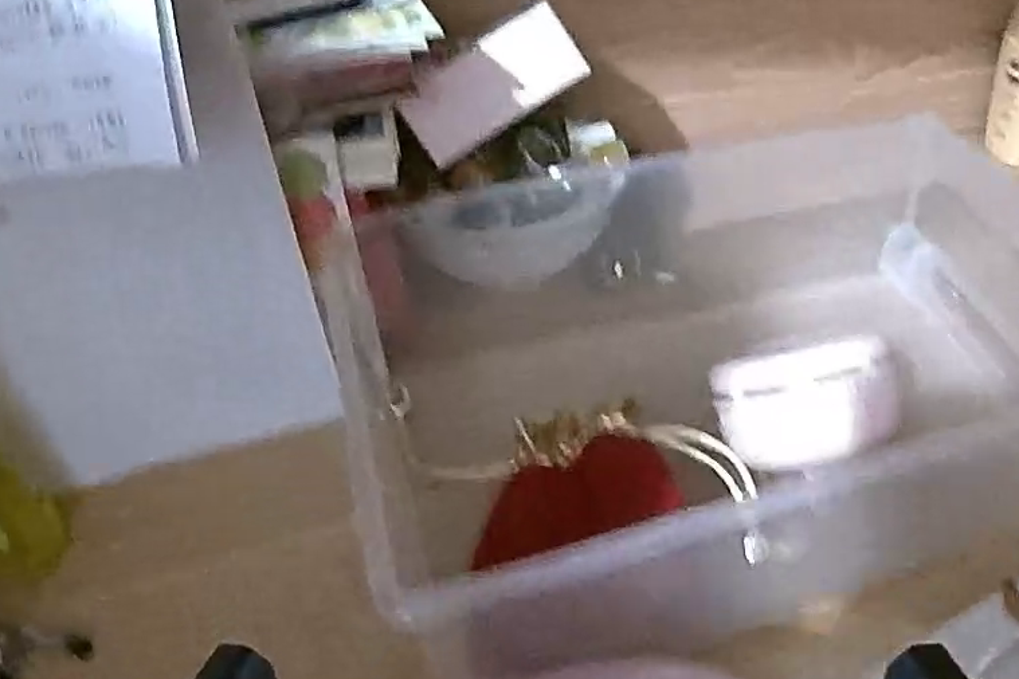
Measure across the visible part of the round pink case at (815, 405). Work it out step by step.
True size ~ 5.7 cm
Edges: (720, 424), (899, 389)
Size in the image = sqrt((899 - 720)**2 + (424 - 389)**2) = 182 px
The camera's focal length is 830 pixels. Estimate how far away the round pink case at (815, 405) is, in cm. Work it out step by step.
Depth = focal length * true size / size in the image = 830 * 5.7 / 182 = 26.0 cm
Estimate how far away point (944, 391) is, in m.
0.309
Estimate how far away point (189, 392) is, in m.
0.282
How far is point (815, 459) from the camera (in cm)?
24.4
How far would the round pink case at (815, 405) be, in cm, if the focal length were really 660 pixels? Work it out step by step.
Depth = focal length * true size / size in the image = 660 * 5.7 / 182 = 20.7 cm
